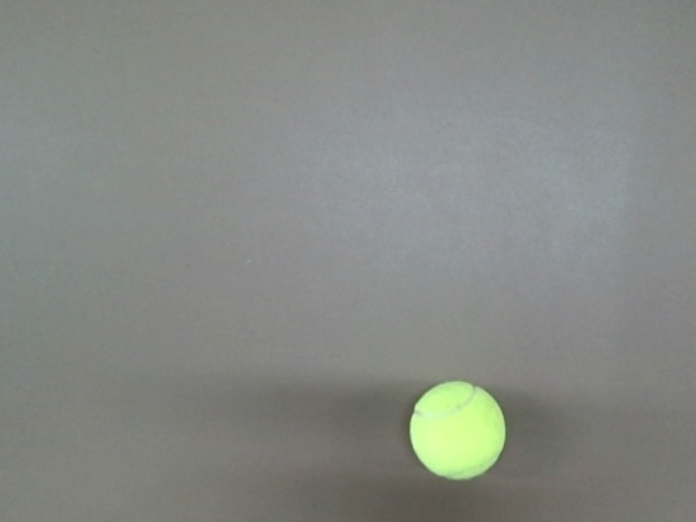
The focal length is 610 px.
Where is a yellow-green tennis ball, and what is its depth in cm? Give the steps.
Location: (457, 423)
Opposite edges: (457, 382), (457, 478)
Size in pixels = 478 − 382 = 96 px
Actual size ≈ 6.5 cm
Distance = focal length × actual size ÷ size in pixels = 610 × 6.5 ÷ 96 = 41.3 cm
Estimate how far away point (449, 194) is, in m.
0.428
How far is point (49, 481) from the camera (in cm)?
46.1
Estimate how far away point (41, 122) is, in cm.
43.3
